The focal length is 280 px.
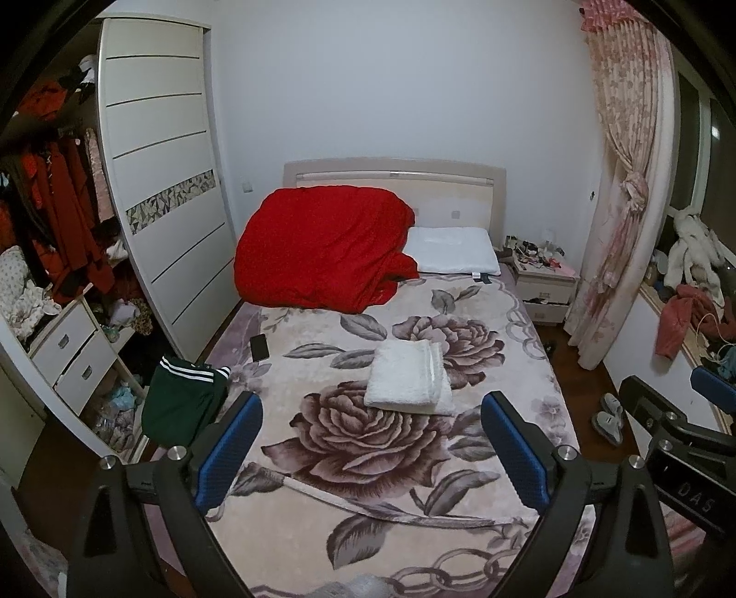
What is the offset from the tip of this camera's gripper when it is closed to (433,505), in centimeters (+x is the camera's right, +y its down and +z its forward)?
(17.3, 48.0, 46.7)

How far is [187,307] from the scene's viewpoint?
1473 mm

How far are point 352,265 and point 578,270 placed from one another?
62.92 inches

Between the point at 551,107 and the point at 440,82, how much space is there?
2.409 ft

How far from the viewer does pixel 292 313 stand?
1227 millimetres

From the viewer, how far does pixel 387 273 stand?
4.262ft

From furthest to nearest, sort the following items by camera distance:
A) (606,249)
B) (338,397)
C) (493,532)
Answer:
(606,249)
(338,397)
(493,532)

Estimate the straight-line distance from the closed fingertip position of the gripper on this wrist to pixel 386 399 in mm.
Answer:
725

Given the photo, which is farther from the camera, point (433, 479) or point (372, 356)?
point (372, 356)

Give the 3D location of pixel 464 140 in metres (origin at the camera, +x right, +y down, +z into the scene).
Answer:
(0.575, -1.000, 1.385)

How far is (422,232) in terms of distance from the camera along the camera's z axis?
1.577 m

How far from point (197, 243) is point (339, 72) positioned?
1.368 m

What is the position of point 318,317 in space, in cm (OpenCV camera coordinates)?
(-21.2, 3.6, 119.9)

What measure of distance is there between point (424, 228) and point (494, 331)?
79.9cm

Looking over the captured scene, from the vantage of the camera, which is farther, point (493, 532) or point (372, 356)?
point (372, 356)

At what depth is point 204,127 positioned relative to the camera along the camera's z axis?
1.371 meters

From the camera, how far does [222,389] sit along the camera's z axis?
82.1cm

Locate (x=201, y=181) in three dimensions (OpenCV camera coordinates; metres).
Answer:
(-1.084, -0.831, 1.472)

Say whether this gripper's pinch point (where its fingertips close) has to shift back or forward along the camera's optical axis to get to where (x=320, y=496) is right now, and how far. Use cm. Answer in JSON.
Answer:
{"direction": "forward", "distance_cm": 48.6}

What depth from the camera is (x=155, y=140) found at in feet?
3.317

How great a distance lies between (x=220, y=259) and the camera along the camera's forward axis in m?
1.765

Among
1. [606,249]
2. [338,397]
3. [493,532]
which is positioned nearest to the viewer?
[493,532]

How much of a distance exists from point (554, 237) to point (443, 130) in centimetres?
102.8

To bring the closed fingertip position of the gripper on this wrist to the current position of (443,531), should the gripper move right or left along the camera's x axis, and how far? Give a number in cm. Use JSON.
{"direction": "right", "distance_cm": 19.4}

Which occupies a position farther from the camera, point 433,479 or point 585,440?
point 585,440

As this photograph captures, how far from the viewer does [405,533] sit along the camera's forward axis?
21.28 inches

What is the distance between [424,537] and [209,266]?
185.4cm
